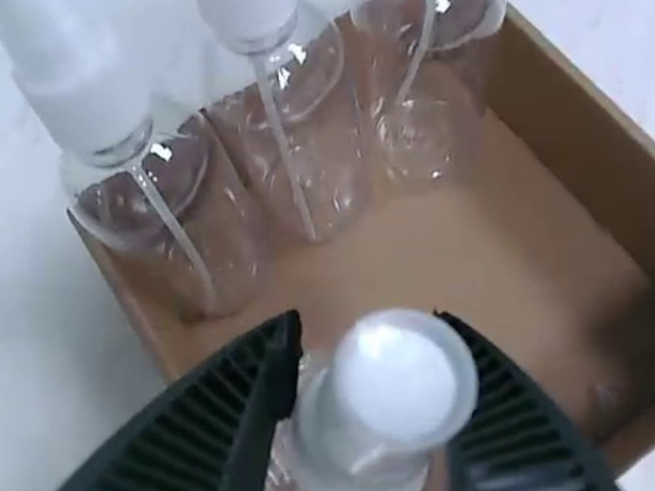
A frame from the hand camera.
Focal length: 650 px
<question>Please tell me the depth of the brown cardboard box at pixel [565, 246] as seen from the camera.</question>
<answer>0.246m.</answer>
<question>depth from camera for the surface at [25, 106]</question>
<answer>0.288m.</answer>
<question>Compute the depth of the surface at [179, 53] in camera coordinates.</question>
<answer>0.293m.</answer>
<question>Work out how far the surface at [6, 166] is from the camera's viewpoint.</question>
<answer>0.278m.</answer>
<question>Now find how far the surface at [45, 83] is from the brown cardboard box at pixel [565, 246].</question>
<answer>0.188m.</answer>
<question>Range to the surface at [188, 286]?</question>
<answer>0.214m.</answer>
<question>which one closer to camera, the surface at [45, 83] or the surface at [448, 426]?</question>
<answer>The surface at [448, 426].</answer>
